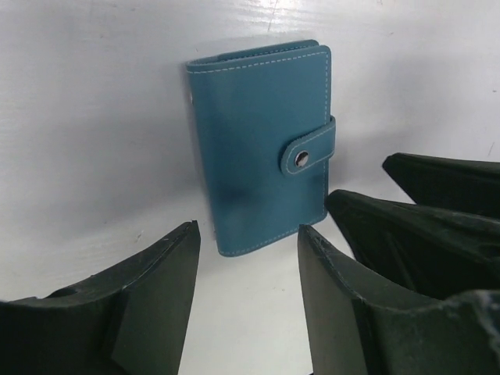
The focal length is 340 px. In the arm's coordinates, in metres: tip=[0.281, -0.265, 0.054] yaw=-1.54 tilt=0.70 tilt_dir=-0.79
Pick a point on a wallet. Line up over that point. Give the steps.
Wallet: pixel (261, 87)
Spot straight below the gripper: (217, 199)
Error right in the image: about 0.022 m
Error up in the image: about 0.055 m
Image right, in the arm's axes = (cos(yaw), sin(yaw)) = (cos(-1.54), sin(-1.54)) = (0.031, -1.000)
Image up, in the arm's axes = (-sin(yaw), cos(yaw)) = (1.000, 0.031)
Move = error right * image right + error up * image up = 0.022 * (0.031, -1.000) + 0.055 * (1.000, 0.031) = (0.056, -0.020) m
Goal = tip + move = (0.281, -0.265) + (0.056, -0.020) = (0.337, -0.285) m
Length of the move = sqrt(0.056^2 + (-0.020)^2) = 0.059 m
Lined up already (within 0.02 m)? 0.059 >= 0.02, so no
